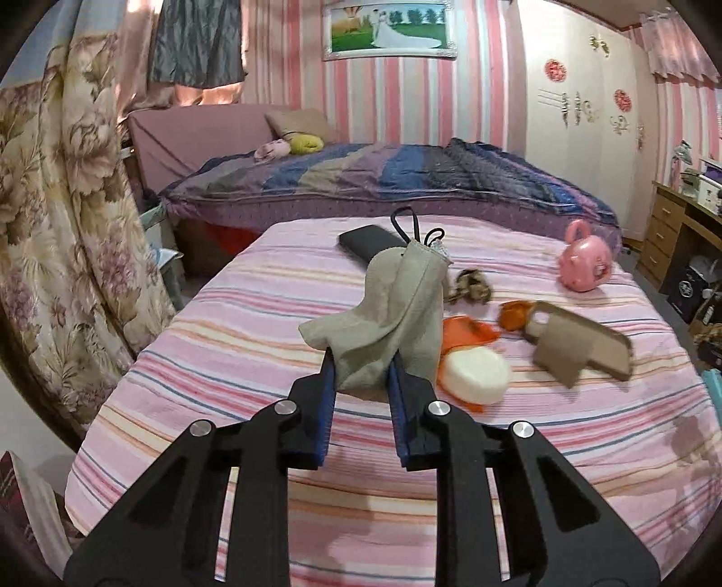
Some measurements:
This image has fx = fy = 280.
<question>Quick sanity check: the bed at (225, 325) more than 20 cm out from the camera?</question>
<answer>yep</answer>
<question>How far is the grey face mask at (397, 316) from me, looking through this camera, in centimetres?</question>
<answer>around 12.3 cm</answer>
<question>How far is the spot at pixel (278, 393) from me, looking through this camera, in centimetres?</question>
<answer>around 21.2 cm</answer>
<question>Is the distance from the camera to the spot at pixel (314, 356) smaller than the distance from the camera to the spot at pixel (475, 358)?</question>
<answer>nope</answer>
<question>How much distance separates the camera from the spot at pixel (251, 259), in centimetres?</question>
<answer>around 41.1 cm</answer>
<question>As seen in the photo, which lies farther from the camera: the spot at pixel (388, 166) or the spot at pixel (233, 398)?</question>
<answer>the spot at pixel (388, 166)</answer>
